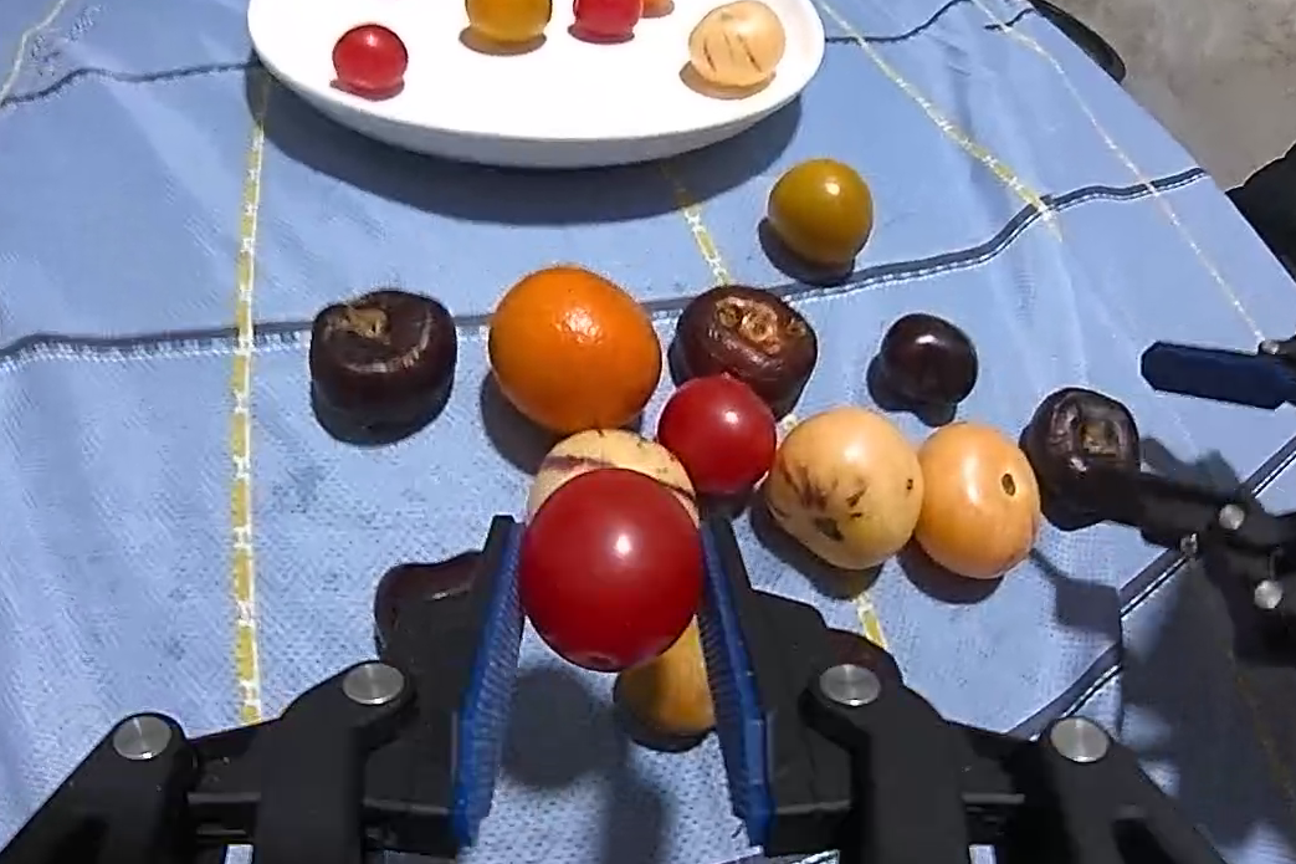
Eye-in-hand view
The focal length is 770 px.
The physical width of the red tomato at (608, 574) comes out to 2.8 centimeters.
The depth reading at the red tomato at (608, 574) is 10.2 centimeters.
